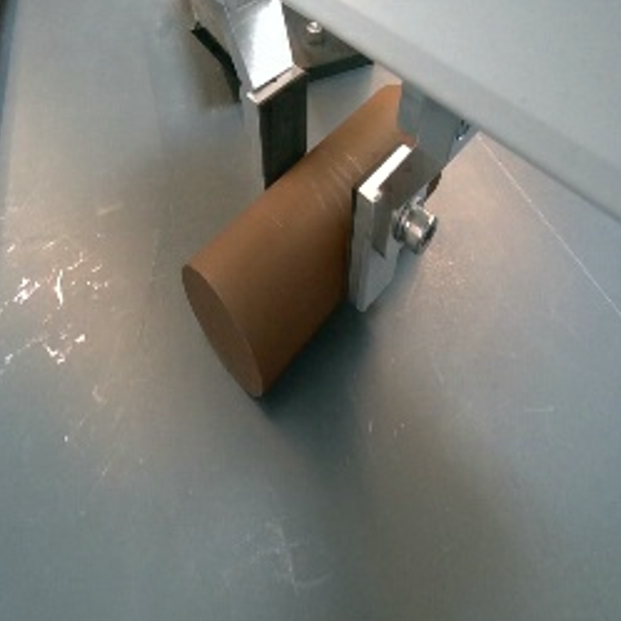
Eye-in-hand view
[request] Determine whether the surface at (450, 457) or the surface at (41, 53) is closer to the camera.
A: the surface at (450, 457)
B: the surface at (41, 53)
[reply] A
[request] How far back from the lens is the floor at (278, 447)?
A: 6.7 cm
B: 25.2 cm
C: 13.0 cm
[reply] C
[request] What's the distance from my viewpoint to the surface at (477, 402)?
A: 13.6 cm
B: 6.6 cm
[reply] A
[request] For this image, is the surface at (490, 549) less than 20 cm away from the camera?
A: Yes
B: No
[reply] A
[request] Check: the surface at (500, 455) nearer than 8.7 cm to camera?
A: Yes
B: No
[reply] B
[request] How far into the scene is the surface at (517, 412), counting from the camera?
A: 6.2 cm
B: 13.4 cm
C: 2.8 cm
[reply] B
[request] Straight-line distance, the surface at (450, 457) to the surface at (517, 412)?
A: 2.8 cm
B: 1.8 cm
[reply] A
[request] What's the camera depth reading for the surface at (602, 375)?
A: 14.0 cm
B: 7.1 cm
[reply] A
